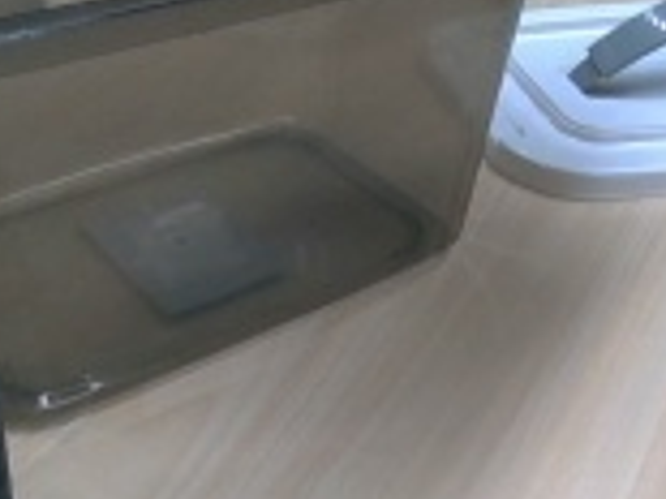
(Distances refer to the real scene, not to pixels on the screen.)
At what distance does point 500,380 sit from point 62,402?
0.14 m

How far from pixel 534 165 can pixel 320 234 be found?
131 mm

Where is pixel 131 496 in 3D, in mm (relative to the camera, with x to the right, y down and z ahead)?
(-57, 70, 261)

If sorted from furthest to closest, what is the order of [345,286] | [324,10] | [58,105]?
[345,286] → [324,10] → [58,105]

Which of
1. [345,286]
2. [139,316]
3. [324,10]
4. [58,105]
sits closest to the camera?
[58,105]

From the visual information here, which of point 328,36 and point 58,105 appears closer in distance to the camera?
point 58,105

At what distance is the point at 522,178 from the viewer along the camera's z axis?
40.5cm

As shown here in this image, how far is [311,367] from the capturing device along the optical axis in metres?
0.31

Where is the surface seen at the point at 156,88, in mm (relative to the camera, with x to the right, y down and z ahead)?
(-44, -39, 239)

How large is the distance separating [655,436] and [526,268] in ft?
0.30

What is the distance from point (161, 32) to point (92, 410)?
0.414 ft

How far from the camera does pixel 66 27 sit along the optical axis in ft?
0.67

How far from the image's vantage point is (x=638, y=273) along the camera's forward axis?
1.170ft

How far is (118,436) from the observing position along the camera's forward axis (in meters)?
0.28

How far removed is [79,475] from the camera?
0.27 metres

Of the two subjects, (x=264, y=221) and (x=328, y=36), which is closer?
(x=328, y=36)

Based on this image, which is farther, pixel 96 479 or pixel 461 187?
pixel 461 187

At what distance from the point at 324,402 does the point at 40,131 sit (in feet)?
0.40

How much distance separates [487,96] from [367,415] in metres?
0.12

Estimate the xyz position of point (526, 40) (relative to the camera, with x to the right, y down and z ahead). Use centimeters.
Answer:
(10.3, -10.9, 50.5)

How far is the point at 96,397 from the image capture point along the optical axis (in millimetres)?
288

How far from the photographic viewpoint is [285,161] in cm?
28.1

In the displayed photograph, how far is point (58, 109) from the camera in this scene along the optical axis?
225 mm
